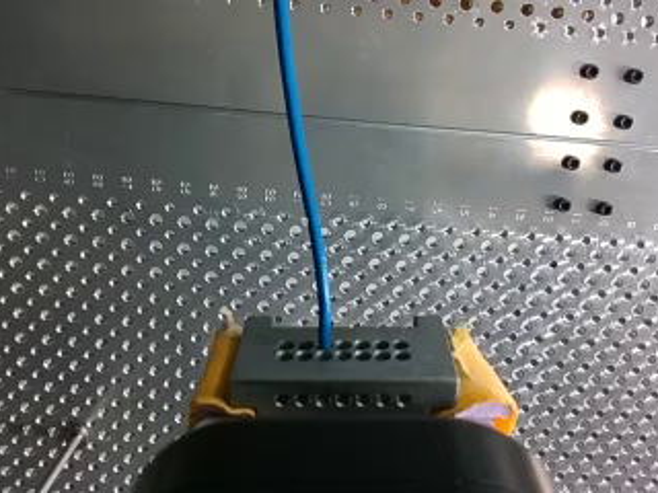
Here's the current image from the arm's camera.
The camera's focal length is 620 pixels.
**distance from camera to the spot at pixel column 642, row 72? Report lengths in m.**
0.41 meters

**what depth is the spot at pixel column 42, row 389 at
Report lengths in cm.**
48 centimeters

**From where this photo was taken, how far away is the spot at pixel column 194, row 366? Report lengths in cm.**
48 centimeters

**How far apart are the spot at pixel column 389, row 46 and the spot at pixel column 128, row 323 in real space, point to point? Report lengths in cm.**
28 centimeters

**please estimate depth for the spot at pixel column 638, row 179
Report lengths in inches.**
17 inches

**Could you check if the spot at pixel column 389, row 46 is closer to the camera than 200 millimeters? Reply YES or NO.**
NO

